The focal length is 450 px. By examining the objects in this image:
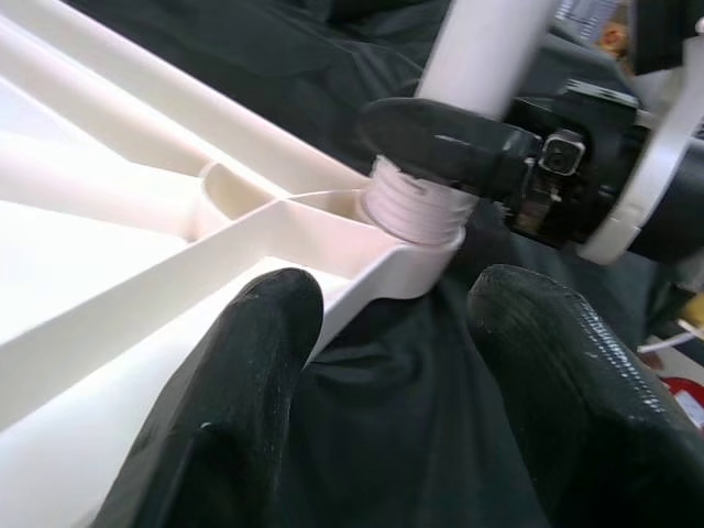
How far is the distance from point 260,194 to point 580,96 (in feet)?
0.46

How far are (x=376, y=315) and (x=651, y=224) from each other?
4.42 inches

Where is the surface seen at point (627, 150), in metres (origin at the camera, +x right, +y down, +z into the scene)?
(0.088, -0.036, 0.145)

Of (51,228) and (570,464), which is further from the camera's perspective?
(51,228)

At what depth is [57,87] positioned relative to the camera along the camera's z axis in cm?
24.7

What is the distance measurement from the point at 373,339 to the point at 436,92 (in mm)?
103

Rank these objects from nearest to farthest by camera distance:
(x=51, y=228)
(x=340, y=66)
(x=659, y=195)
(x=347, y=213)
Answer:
(x=659, y=195) → (x=51, y=228) → (x=347, y=213) → (x=340, y=66)

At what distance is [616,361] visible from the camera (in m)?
0.06

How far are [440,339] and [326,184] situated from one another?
0.317 ft

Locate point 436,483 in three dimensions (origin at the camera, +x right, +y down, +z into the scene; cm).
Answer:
(2.7, 7.5, 15.0)

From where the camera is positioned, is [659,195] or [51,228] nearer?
[659,195]

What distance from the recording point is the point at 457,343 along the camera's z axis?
0.20 m

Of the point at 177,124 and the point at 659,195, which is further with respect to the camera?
the point at 177,124

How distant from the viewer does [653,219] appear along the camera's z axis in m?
0.15

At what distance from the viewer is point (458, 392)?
0.601ft

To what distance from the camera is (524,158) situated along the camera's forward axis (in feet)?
0.51

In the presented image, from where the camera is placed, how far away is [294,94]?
1.138 feet

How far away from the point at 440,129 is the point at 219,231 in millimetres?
92

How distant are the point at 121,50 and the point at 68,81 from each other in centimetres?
3.7

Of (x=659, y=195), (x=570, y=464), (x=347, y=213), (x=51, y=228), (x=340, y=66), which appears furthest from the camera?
(x=340, y=66)

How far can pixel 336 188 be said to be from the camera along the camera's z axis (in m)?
0.23

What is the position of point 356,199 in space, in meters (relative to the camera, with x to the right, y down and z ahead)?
(0.001, -0.029, 0.212)

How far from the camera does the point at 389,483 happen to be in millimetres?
146
